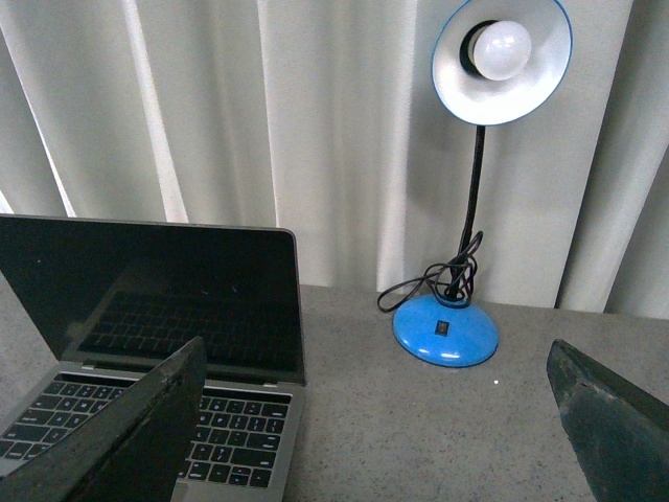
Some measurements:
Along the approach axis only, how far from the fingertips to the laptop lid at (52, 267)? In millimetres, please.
Approximately 270 millimetres.
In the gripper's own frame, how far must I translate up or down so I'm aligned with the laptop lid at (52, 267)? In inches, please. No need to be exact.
6 inches down.
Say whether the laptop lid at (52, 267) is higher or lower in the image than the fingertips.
Higher.
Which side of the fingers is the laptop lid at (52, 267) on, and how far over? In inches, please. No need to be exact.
11 inches to the left.
